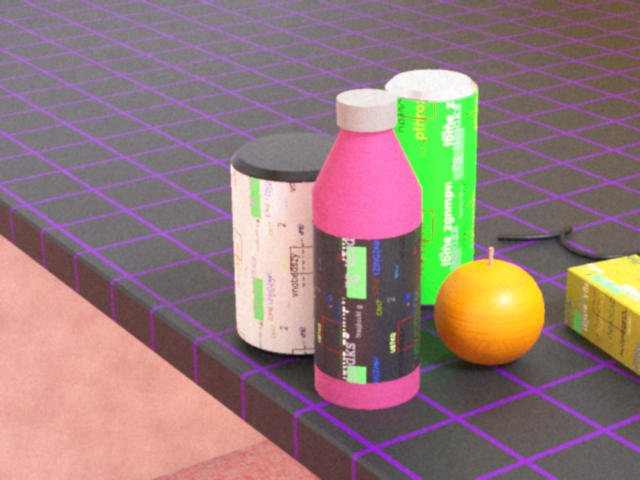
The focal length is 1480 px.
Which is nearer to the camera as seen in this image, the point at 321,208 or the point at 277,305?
the point at 321,208

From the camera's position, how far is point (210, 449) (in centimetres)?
219.9

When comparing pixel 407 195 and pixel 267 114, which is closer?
pixel 407 195

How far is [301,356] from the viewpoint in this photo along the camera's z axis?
82.0cm

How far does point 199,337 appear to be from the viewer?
85.0cm

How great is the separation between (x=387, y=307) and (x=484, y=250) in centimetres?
23.0

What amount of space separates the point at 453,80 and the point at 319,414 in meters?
0.215

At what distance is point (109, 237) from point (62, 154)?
18.4 centimetres

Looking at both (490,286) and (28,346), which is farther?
(28,346)

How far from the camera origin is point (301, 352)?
817 mm

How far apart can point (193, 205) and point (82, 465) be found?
3.643 ft

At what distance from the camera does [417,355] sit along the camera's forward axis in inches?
30.56

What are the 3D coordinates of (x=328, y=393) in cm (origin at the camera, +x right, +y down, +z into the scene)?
(0.4, 8.0, 77.5)

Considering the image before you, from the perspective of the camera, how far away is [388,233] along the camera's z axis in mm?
733

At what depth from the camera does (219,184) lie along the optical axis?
1088 mm

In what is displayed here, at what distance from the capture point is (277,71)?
1370mm

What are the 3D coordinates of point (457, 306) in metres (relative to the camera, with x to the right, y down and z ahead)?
(0.073, 0.035, 0.789)

